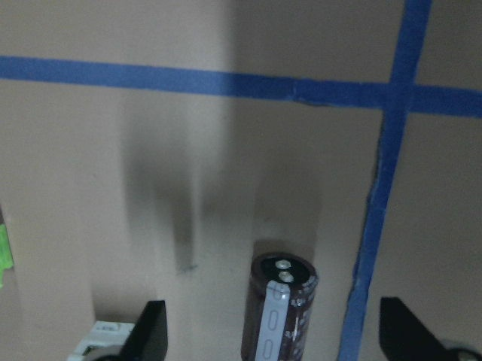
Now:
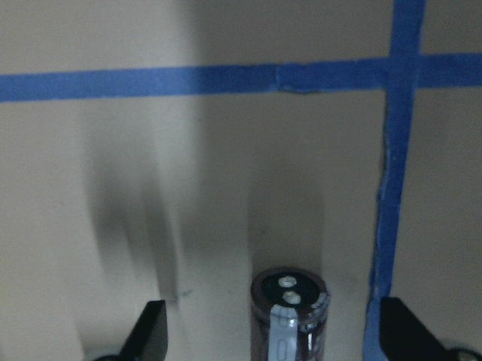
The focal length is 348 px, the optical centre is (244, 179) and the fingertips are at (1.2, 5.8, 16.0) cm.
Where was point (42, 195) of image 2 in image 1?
[79, 167]
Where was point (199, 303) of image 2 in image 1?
[203, 278]
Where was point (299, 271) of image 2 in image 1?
[294, 257]
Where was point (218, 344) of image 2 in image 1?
[215, 317]
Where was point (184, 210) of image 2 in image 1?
[203, 193]
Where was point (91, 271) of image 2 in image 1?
[112, 238]
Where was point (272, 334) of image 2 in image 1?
[266, 304]
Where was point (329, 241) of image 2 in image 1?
[322, 234]
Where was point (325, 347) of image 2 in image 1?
[308, 328]
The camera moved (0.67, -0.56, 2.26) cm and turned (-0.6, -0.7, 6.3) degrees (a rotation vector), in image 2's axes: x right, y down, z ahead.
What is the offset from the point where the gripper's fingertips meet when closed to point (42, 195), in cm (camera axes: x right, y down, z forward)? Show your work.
Match in image 1: (79, 167)
Lens distortion: small
With the camera's turn undone = (79, 167) rotated by (0.6, 0.7, -6.3) degrees = (84, 181)
Shift in x = 84 − 42 = 42 px
Pixels from centre = 84 − 244 = -160 px
Depth = (focal length × move right − pixels from centre × move ahead) / shift = (348 × 0.67 − (-160) × 2.26) / 42 = (233.16 − (-361.6)) / 42 = 594.76 / 42 = 14.2 cm
Right of the camera = (x − centre x) × depth / focal length = (42 − 244) × 14.2 / 348 = -8.2 cm
Down from the camera = (y − centre y) × depth / focal length = (195 − 179) × 14.2 / 348 = 0.7 cm
Offset = (right, down, depth) − fingertips = (-8.2, 0.7, 14.2) − (1.2, 5.8, 16.0) = (-9.4, -5.1, -1.8) cm
Between the fingers? no
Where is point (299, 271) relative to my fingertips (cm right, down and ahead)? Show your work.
Match in image 1: (294, 257)
Lens distortion: small
With the camera's turn undone = (294, 257) rotated by (0.6, 0.7, -6.3) degrees = (306, 247)
Shift in y = 247 − 271 = -24 px
Pixels from centre = 247 − 179 = 68 px
Depth = (focal length × move down − pixels from centre × move ahead) / shift = (348 × (-0.56) − 68 × 2.26) / (-24) = (-194.88 − 153.68) / (-24) = -348.56 / (-24) = 14.5 cm
Right of the camera = (x − centre x) × depth / focal length = (299 − 244) × 14.5 / 348 = 2.3 cm
Down from the camera = (y − centre y) × depth / focal length = (271 − 179) × 14.5 / 348 = 3.8 cm
Offset = (right, down, depth) − fingertips = (2.3, 3.8, 14.5) − (1.2, 5.8, 16.0) = (1.1, -2.0, -1.5) cm
Between the fingers? no
